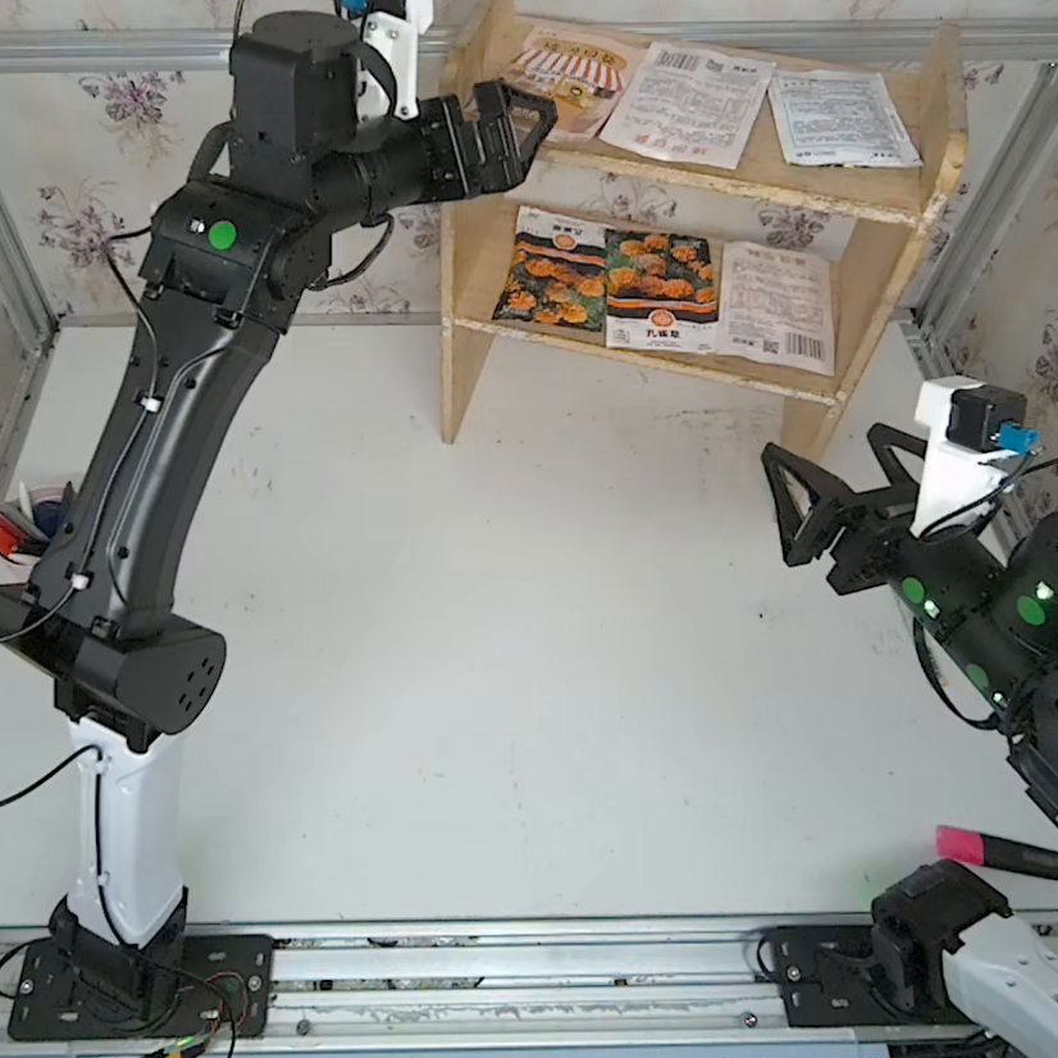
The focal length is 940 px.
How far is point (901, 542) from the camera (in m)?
0.559
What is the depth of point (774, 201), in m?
0.734
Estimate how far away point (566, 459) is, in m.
1.095
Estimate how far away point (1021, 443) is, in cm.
49.8
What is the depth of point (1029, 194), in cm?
108.5
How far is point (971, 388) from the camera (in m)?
0.527
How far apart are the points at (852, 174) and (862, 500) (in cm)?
31.1
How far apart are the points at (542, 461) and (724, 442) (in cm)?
21.6
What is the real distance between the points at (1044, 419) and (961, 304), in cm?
21.0
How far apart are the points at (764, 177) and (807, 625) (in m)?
0.478
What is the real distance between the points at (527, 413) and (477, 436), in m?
0.069
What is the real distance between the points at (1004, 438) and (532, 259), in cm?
54.5
